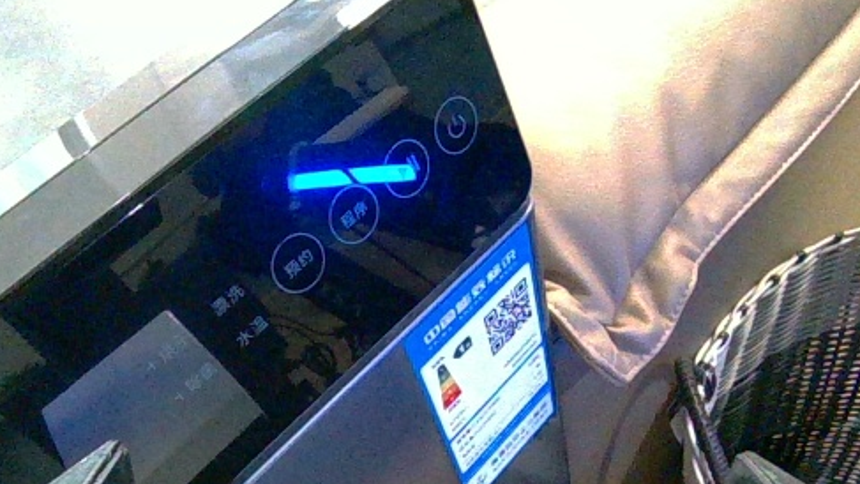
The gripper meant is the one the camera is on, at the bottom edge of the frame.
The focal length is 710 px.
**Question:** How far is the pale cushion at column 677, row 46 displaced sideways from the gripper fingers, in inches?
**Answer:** 6.4 in to the right.

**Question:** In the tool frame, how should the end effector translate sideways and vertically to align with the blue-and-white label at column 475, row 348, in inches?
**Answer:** 1.5 in to the right; 3.1 in down.

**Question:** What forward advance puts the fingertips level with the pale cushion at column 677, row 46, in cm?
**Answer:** 32.2 cm.

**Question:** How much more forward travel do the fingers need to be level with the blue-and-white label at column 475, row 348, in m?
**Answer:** 0.166 m.

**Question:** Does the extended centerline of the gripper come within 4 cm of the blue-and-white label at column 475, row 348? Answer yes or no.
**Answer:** No.

